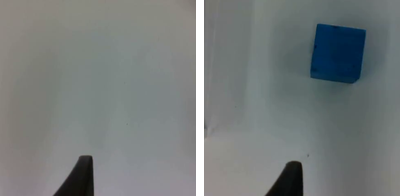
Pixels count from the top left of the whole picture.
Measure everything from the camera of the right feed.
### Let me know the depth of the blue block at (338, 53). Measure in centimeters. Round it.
About 27 centimeters

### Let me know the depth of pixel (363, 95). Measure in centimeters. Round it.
About 32 centimeters

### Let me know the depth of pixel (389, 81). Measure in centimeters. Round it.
About 32 centimeters

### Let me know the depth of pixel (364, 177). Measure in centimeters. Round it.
About 31 centimeters

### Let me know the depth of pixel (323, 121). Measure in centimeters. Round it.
About 32 centimeters

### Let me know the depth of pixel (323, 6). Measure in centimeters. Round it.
About 33 centimeters

